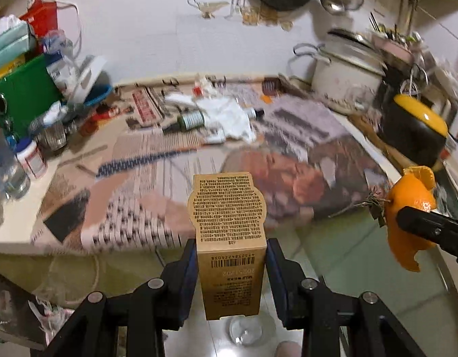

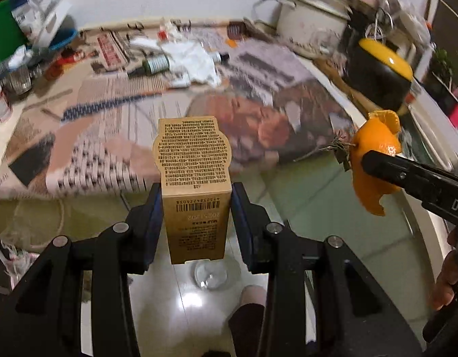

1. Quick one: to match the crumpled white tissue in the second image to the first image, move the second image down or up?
Down
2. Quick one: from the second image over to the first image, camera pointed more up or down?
Up
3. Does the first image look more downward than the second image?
No
